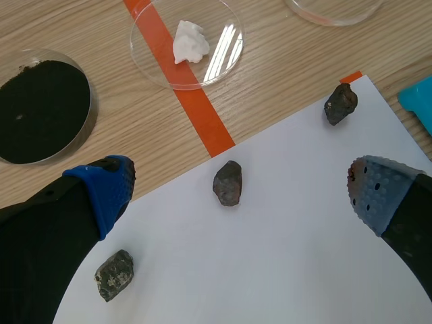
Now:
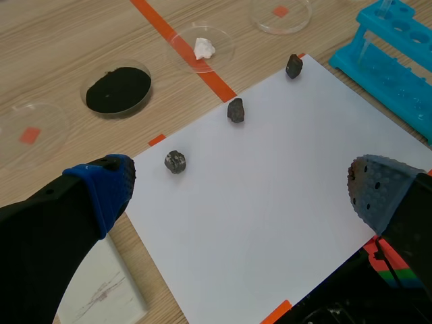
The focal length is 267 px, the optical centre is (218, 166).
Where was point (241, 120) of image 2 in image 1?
[235, 204]
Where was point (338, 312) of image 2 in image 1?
out of view
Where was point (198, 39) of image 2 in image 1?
[181, 24]
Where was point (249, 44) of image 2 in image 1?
[270, 40]
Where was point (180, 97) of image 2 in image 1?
[140, 136]
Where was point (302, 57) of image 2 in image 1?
[356, 82]
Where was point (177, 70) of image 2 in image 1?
[142, 79]
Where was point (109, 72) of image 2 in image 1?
[25, 68]
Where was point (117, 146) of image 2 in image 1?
hidden
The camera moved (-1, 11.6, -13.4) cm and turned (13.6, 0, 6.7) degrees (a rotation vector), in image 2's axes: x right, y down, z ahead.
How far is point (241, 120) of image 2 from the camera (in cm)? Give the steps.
Same point in image 1: (235, 204)
Lens distortion: small
With the camera's turn undone = (235, 204) rotated by (-13.6, 0, -6.7) degrees = (245, 270)
Parallax in y = 270 - 120 = 150 px
Pixels from centre = 270 - 166 = 104 px
Depth = (focal length * move down - pixels from centre * move ahead) / parallax = (267 * 11.6 - 104 * (-13.4)) / 150 = (3097.2 - (-1393.6)) / 150 = 4490.8 / 150 = 29.9 cm
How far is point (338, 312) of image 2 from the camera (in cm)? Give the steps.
Same point in image 1: out of view, so can't triangulate
Depth by eye ≈ 21.9 cm
